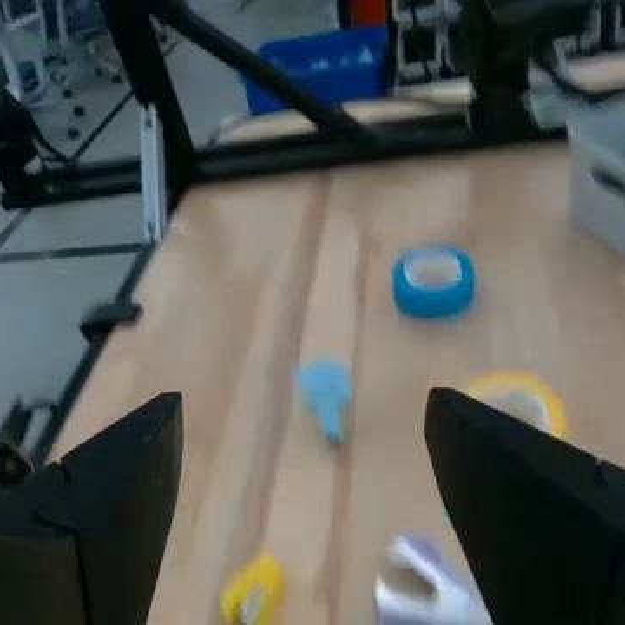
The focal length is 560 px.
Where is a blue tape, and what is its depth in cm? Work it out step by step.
Position in the image: (433, 269)
Edge pixels: (393, 282), (474, 282)
Size in pixels = 474 − 393 = 81 px
Actual size ≈ 6.0 cm
Distance from the camera = focal length × actual size ÷ size in pixels = 560 × 6.0 ÷ 81 = 41.5 cm
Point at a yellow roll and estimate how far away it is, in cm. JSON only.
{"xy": [518, 393], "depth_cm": 34.3}
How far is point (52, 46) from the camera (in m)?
3.511
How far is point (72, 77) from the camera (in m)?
3.651
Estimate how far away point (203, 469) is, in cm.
38.7
